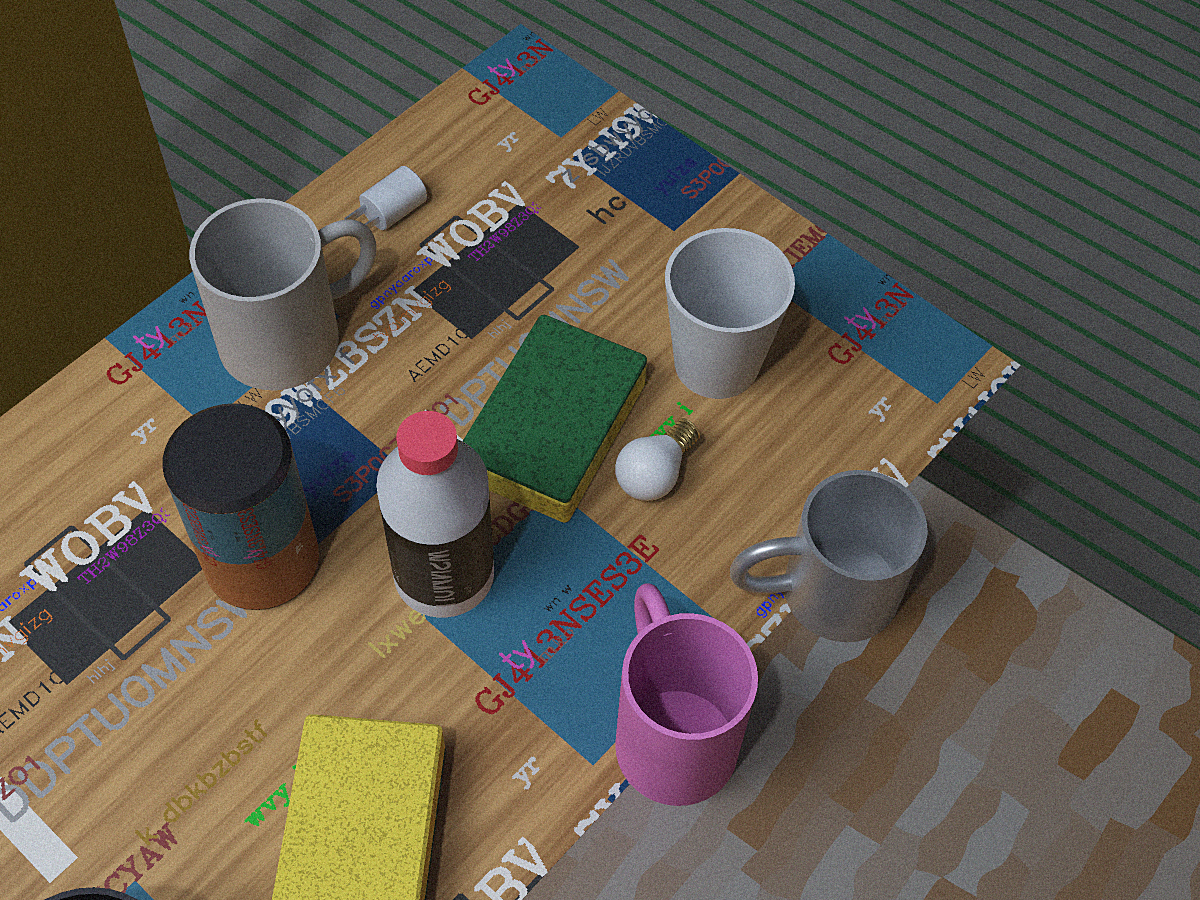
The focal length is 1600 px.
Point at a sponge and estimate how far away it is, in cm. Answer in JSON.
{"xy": [555, 415], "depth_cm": 94.8}
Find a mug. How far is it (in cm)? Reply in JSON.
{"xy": [853, 540], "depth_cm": 94.0}
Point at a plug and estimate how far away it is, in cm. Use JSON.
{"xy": [391, 199], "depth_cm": 103.8}
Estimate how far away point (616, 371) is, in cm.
96.5
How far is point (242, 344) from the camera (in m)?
0.949
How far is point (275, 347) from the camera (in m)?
0.950
